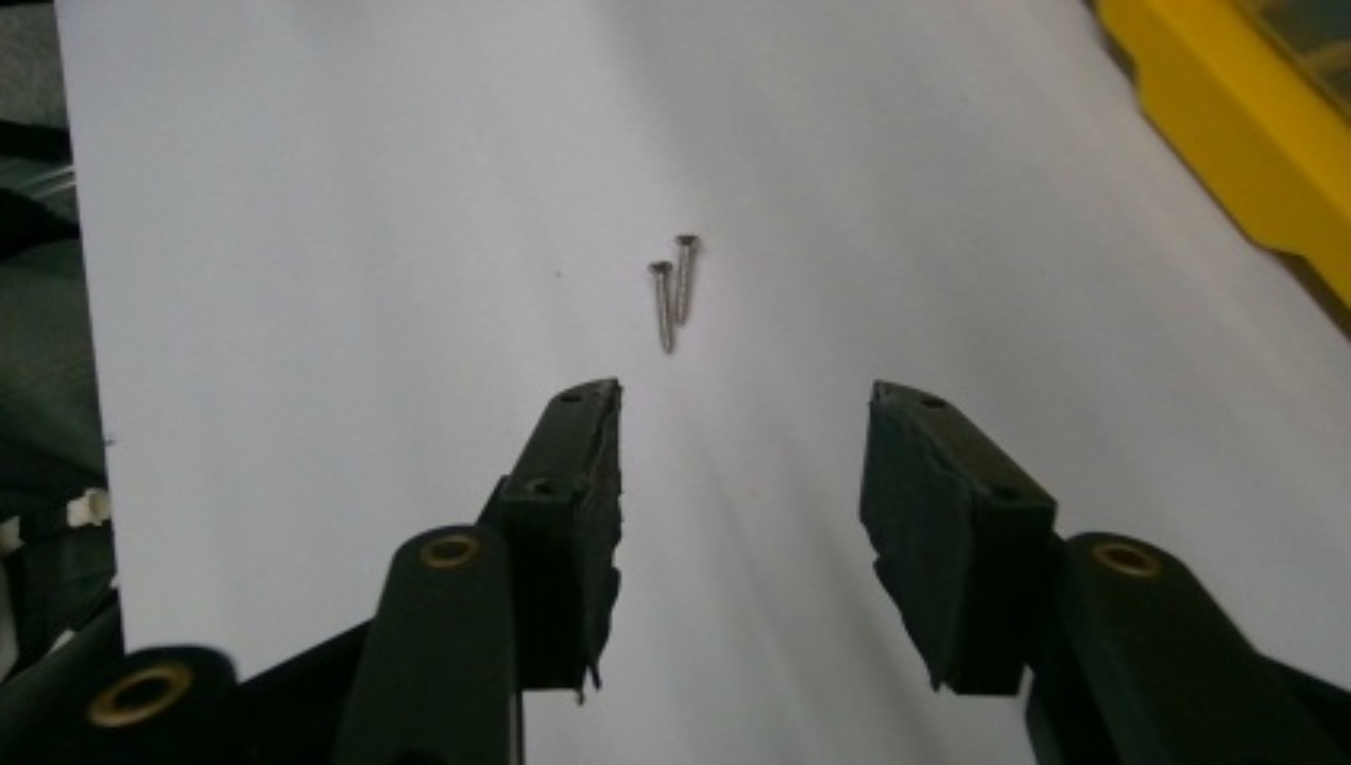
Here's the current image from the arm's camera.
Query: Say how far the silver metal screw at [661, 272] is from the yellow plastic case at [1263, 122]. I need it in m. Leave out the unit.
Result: 0.144
